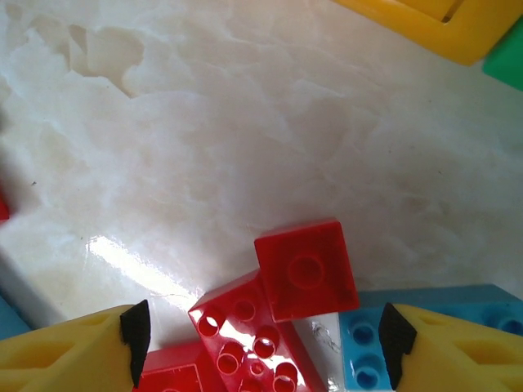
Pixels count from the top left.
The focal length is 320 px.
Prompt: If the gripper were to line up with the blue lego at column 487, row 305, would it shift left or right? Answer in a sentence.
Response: In this image, the blue lego at column 487, row 305 sits on the gripper's right.

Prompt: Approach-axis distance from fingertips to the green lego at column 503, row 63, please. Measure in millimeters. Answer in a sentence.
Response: The axial distance from the jaws to the green lego at column 503, row 63 is 34 mm.

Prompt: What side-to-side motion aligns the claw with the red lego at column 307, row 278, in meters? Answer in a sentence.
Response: Relative to the jaws, the side-to-side position of the red lego at column 307, row 278 is 0.016 m to the right.

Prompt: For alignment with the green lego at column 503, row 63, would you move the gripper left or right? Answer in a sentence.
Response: To reach the green lego at column 503, row 63, the hand has to go right.

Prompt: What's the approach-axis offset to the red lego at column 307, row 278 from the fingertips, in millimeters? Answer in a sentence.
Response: Moving straight along its axis, the tool tip reaches the level of the red lego at column 307, row 278 after 24 mm.

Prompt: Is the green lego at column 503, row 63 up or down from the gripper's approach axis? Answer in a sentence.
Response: In the gripper frame, pointing straight at the green lego at column 503, row 63 requires the gripper to move up.

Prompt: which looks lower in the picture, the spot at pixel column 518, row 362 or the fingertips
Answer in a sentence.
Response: The spot at pixel column 518, row 362 is lower in the picture.

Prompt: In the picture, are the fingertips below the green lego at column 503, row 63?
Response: Yes.

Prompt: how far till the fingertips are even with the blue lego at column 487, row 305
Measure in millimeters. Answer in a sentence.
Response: Measured along the approach axis, the fingertips are short of the blue lego at column 487, row 305 by 15 mm.

